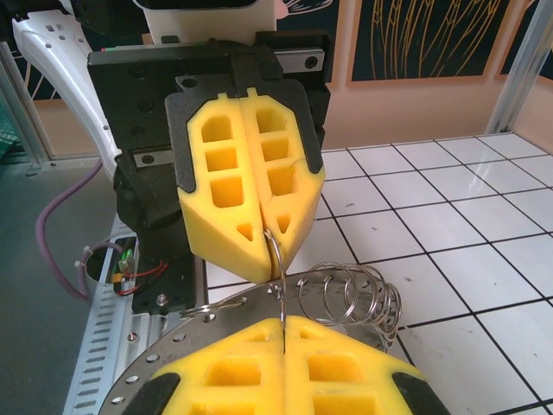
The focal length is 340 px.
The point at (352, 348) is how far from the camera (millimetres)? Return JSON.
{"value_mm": 72}
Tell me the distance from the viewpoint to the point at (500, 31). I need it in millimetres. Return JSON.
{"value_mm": 698}
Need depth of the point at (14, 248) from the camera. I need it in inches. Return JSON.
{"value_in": 19}
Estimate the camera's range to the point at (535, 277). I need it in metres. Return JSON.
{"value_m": 0.44}
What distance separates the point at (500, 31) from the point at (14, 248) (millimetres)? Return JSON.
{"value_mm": 958}
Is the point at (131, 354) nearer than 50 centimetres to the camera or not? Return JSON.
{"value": true}
